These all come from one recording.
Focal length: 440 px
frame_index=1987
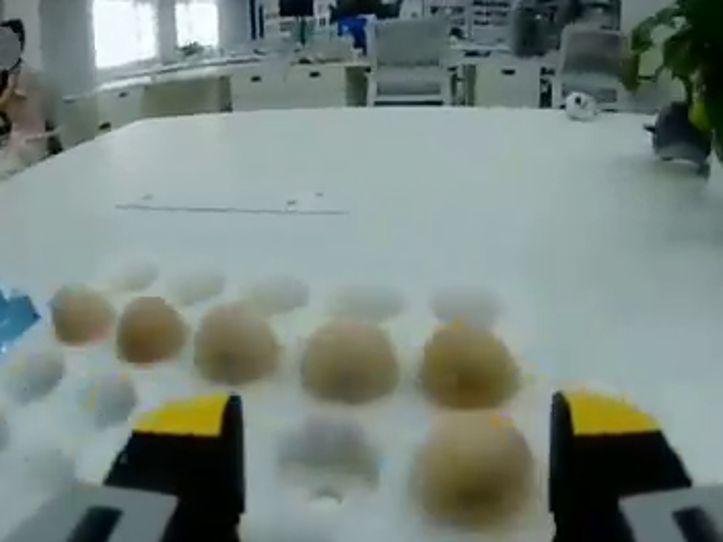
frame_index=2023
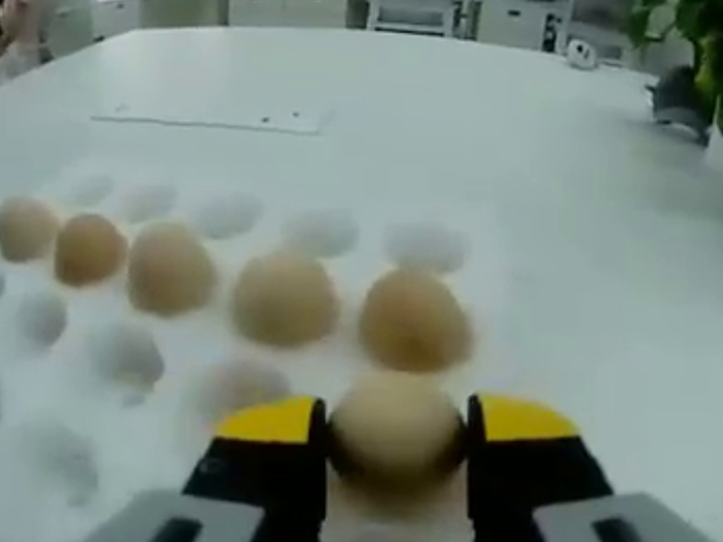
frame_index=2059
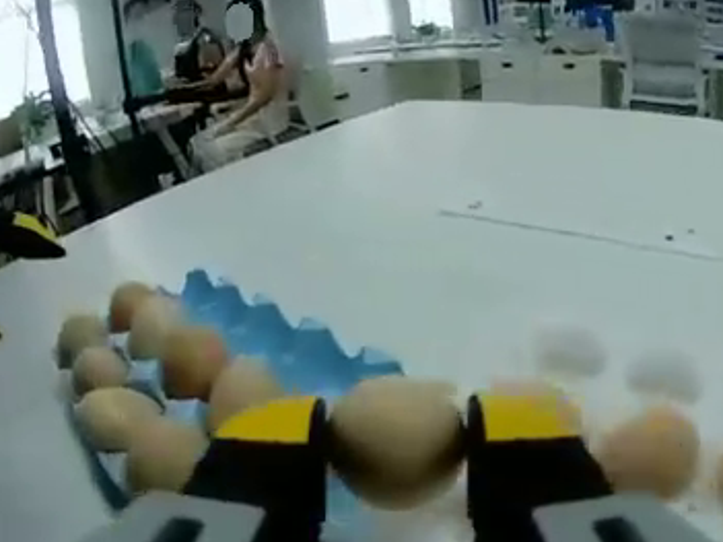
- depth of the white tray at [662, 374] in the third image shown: 7 inches.
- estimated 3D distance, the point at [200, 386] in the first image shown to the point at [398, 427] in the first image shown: 3 inches.
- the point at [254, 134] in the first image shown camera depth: 30 inches.
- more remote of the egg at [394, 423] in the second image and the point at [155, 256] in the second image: The point at [155, 256] in the second image.
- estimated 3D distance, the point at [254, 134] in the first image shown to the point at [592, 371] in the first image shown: 28 inches.
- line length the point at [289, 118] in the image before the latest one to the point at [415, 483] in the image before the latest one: 15 inches.
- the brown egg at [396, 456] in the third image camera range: 4 inches.
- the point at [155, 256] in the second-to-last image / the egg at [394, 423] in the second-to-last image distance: 5 inches.
